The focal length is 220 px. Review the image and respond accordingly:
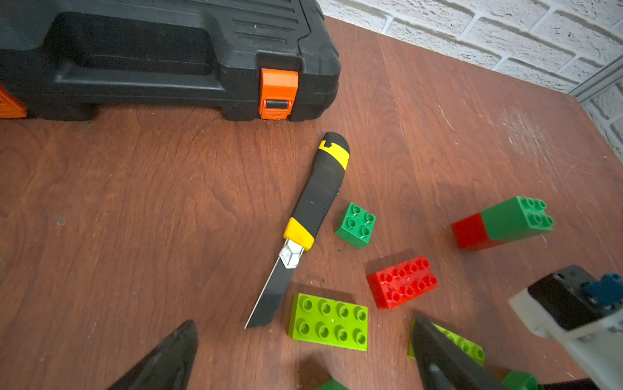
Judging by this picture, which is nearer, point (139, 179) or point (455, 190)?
point (139, 179)

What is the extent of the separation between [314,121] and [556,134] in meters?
0.538

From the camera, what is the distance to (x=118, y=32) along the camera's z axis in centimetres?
18.4

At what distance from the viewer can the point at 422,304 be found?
0.229 metres

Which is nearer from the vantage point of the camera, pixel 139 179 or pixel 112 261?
pixel 112 261

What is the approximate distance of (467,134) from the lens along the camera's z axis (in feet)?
1.211

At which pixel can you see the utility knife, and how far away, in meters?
[313, 202], 0.221 meters

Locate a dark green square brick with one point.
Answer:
(356, 224)

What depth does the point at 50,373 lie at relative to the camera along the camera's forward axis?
0.459 feet

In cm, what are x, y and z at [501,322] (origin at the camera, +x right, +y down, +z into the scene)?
(21.9, 12.7, 24.5)

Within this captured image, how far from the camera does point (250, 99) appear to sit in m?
0.220

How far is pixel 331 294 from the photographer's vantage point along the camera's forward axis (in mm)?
206

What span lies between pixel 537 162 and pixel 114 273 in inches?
24.34

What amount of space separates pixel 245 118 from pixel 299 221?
0.127 metres

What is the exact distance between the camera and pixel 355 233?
216mm

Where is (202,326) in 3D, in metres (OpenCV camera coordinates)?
(-0.082, 0.092, 0.171)

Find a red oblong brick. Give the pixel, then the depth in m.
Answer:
(401,281), 0.212 m

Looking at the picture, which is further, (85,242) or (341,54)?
(341,54)

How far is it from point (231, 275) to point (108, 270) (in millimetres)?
92

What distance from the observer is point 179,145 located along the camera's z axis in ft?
0.734

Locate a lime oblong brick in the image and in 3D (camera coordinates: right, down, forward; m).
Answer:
[328, 322], at (0.017, 0.092, 0.177)
